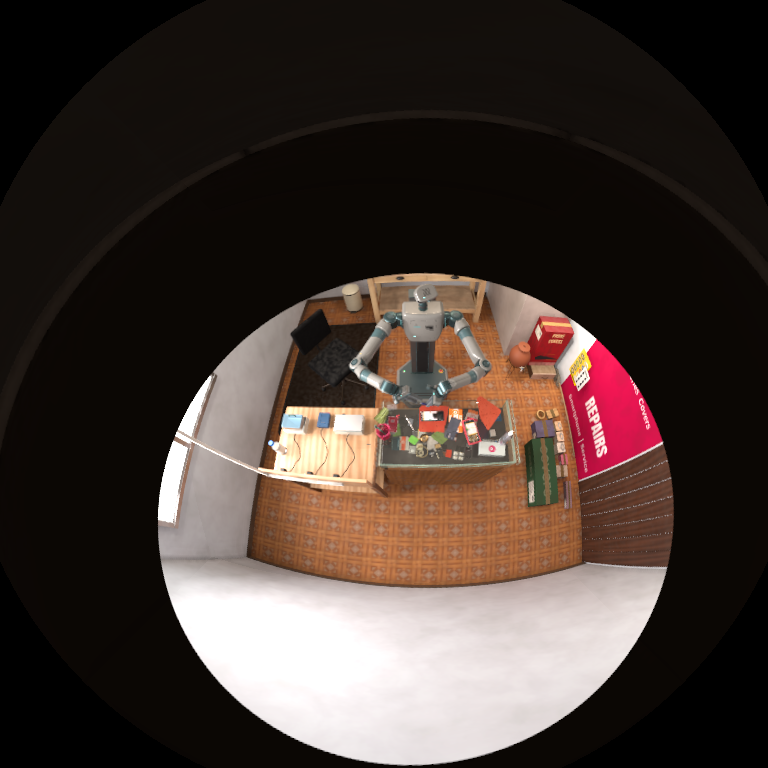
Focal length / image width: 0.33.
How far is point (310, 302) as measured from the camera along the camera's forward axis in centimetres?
393.1

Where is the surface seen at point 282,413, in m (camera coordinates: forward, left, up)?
(2.951, 1.247, -0.362)

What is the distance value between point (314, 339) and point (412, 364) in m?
1.048

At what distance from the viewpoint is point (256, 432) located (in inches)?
100.80

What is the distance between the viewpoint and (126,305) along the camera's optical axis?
2.9 cm

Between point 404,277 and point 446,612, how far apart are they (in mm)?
3192

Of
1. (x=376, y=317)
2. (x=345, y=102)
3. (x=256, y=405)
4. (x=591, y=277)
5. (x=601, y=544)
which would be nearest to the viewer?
(x=591, y=277)

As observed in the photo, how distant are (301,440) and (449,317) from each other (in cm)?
138.9

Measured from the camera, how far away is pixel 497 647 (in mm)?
616

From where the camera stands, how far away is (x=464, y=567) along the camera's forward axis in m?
1.876

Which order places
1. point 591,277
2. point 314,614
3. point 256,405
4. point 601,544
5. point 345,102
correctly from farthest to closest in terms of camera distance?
point 256,405 > point 601,544 > point 314,614 > point 345,102 > point 591,277

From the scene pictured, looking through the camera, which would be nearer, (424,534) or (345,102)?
(345,102)

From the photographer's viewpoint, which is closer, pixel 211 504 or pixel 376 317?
pixel 211 504

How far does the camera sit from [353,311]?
3637 mm

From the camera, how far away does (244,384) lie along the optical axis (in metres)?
2.377

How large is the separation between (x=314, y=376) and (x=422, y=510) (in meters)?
2.047

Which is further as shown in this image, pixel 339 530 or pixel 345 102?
pixel 339 530

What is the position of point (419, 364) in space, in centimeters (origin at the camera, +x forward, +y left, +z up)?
(256.4, -36.0, 19.8)

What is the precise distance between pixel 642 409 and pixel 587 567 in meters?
1.554

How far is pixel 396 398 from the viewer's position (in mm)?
1510

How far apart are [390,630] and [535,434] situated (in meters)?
2.278

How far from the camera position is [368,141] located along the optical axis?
0.084m

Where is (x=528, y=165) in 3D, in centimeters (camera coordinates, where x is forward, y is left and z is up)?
(4.3, -3.9, 5.9)
